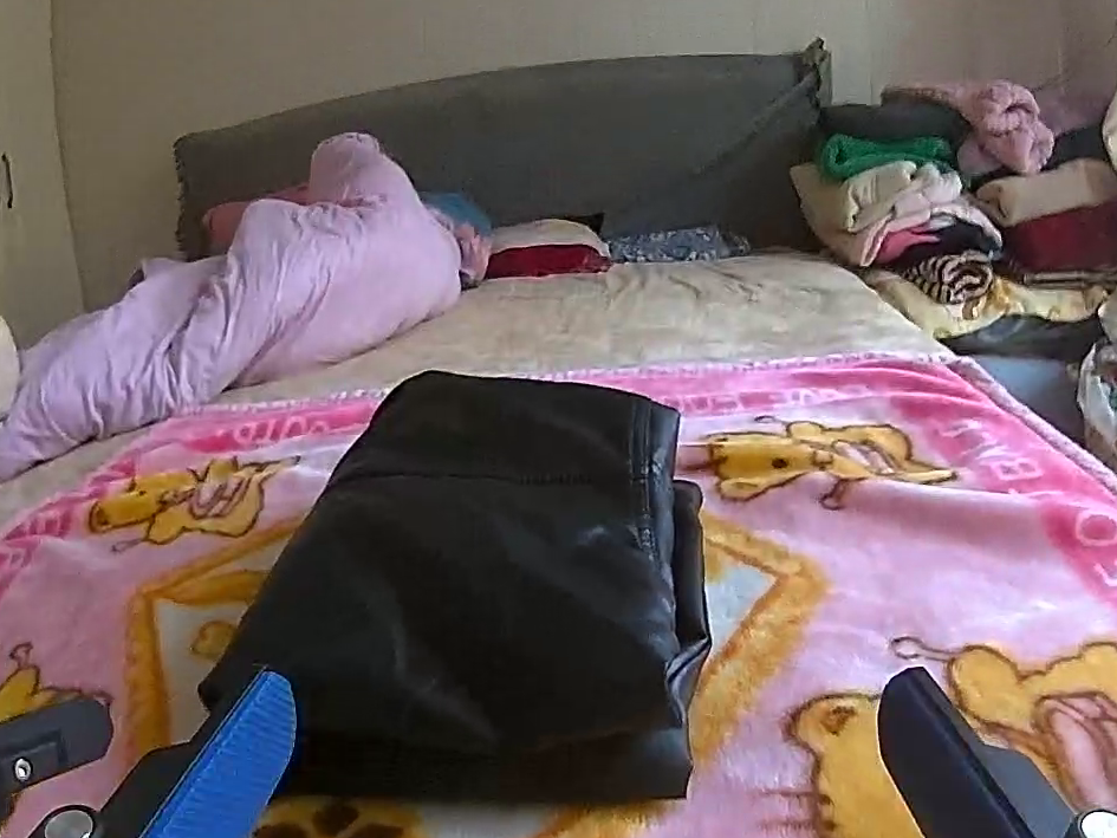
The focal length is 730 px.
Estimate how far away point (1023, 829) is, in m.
0.065
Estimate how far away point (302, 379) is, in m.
1.083
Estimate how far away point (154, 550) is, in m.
0.538
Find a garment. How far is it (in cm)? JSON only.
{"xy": [484, 617], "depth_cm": 28.4}
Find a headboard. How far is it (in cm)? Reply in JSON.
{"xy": [661, 142], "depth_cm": 197.8}
